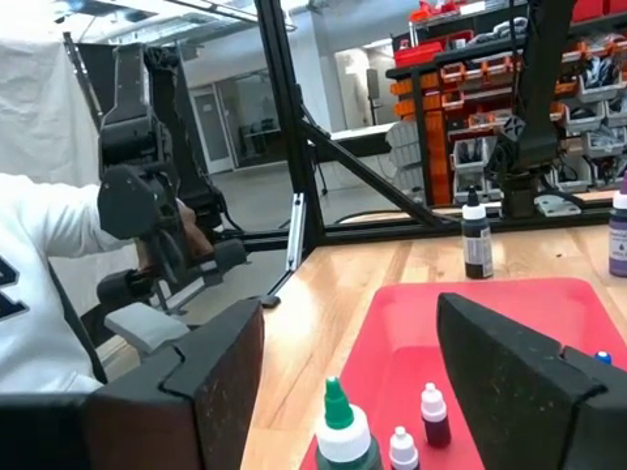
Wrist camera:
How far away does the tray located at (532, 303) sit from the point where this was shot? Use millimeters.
About 394 millimeters
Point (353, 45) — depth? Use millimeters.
About 3540 millimeters
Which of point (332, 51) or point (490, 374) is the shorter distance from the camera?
Point (490, 374)
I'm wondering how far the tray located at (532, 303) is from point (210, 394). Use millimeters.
About 400 millimeters
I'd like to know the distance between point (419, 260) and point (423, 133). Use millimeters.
About 1551 millimeters
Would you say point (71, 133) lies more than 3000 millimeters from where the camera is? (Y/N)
N
